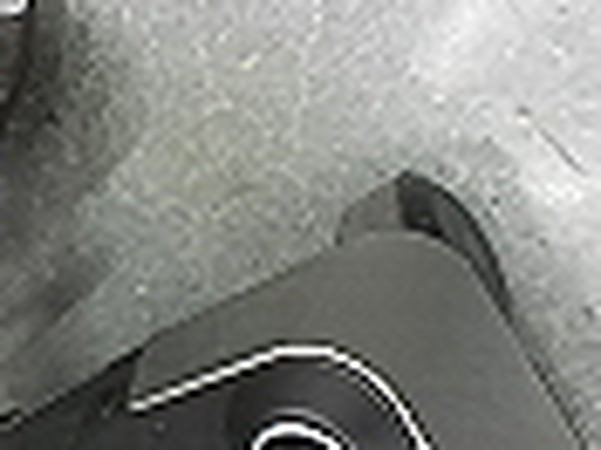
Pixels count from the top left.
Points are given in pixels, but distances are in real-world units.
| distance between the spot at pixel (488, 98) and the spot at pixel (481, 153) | 40 mm |
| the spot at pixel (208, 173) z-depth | 575 mm |
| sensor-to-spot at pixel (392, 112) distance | 495 mm |
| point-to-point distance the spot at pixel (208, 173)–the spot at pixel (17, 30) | 196 mm |
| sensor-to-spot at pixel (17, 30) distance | 464 mm |
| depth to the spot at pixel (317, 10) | 496 mm |
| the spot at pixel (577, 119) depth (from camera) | 446 mm |
